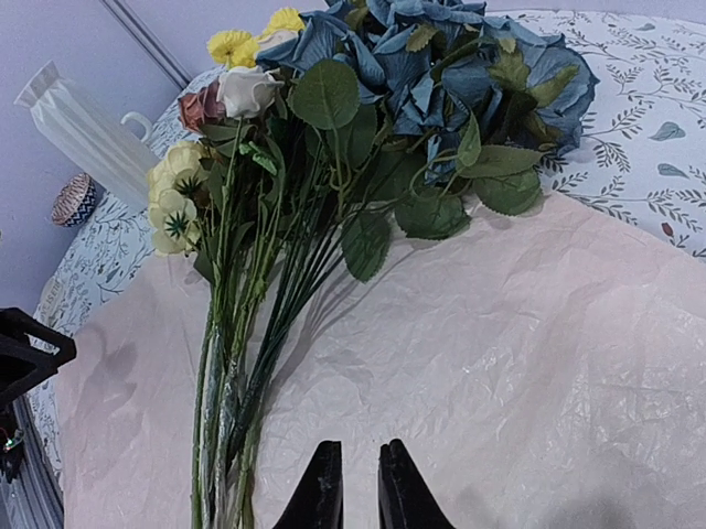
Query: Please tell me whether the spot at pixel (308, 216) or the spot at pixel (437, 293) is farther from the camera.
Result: spot at pixel (308, 216)
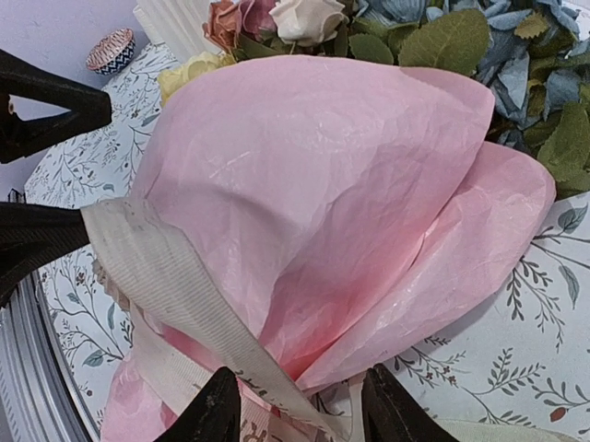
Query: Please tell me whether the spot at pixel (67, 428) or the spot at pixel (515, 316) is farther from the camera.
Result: spot at pixel (67, 428)
